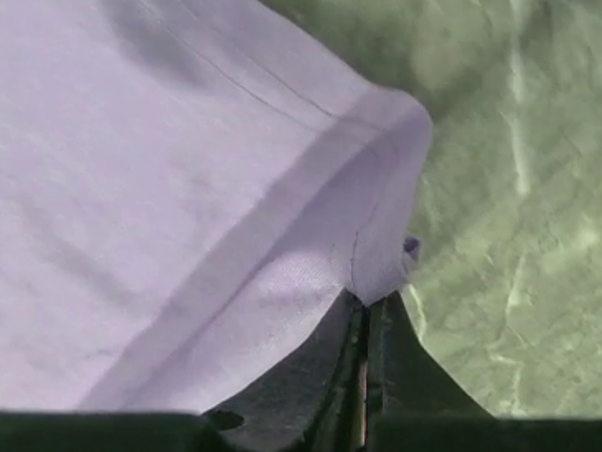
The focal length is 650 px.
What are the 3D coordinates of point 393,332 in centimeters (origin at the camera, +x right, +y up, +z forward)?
(1.6, -1.8, 11.0)

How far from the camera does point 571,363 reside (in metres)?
0.214

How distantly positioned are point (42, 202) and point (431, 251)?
0.379 ft

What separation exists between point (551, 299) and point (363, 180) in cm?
7.4

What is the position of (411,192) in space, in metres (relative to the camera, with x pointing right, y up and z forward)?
(0.031, 0.009, 0.179)

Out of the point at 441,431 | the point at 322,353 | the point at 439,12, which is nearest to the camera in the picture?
the point at 441,431

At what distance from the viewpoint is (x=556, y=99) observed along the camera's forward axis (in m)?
0.157

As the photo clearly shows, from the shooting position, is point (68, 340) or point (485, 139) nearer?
point (485, 139)

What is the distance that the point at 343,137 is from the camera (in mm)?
174

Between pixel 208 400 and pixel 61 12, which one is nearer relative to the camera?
pixel 61 12

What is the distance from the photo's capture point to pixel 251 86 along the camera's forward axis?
16.9 centimetres

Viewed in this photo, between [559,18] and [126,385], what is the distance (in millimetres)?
196

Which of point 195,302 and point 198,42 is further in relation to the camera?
point 195,302

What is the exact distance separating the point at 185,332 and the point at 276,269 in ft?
0.154

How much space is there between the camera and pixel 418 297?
0.205 m

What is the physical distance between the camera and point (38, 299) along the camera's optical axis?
0.228 m

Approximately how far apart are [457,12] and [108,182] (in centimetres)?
10.8

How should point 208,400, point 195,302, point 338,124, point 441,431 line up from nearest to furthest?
point 441,431 → point 338,124 → point 195,302 → point 208,400

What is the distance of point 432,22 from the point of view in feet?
0.496

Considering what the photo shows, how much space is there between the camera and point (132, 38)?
0.165 meters

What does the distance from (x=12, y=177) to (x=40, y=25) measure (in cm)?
5.0

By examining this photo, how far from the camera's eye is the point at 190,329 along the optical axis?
0.228 metres

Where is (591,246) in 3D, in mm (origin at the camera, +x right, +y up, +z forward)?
(86, -6, 183)
